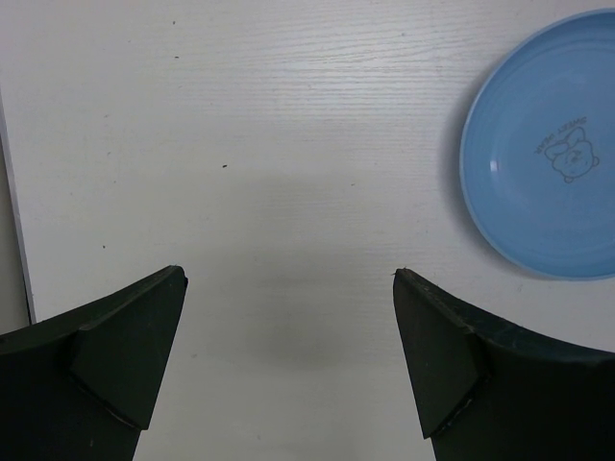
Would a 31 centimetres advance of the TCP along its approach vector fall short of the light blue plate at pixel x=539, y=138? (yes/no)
No
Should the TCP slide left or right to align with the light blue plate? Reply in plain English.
Pretty sure it's right.
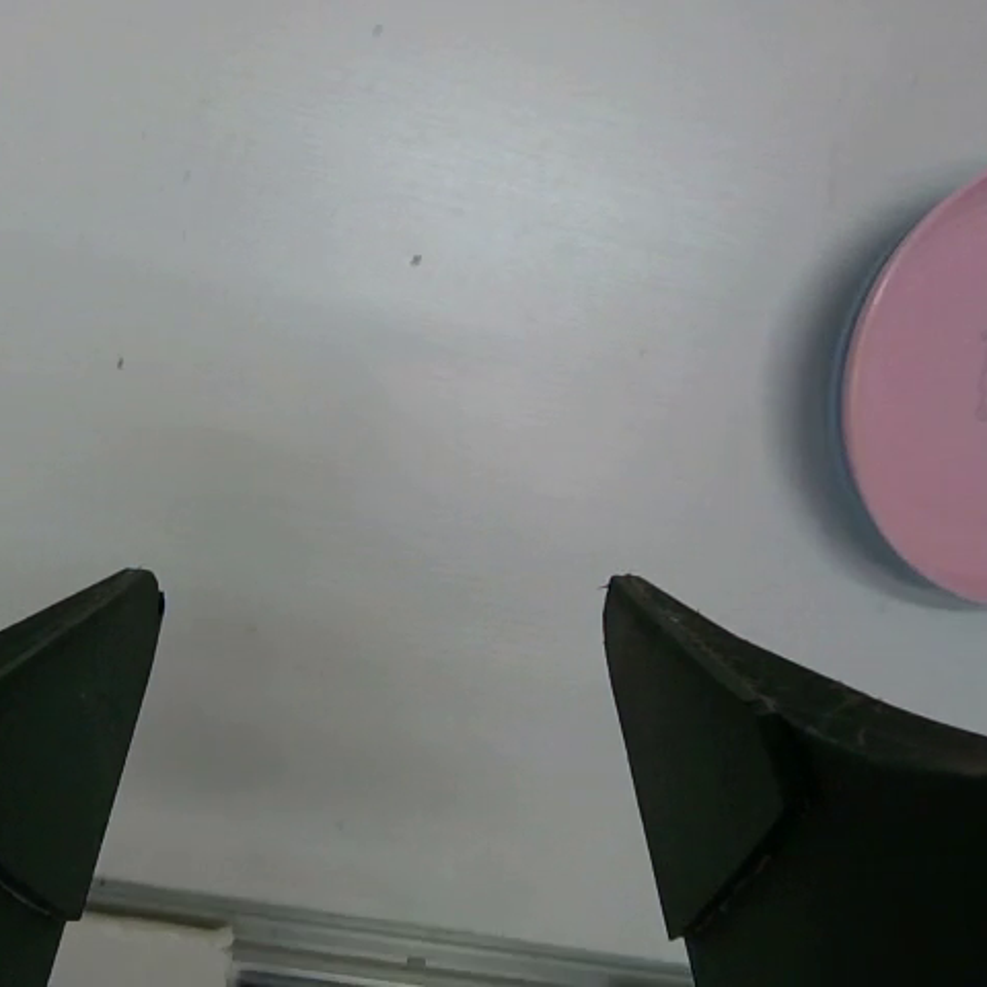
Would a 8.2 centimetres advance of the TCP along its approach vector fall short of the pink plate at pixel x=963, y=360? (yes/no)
Yes
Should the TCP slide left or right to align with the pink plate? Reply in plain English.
Pretty sure it's right.
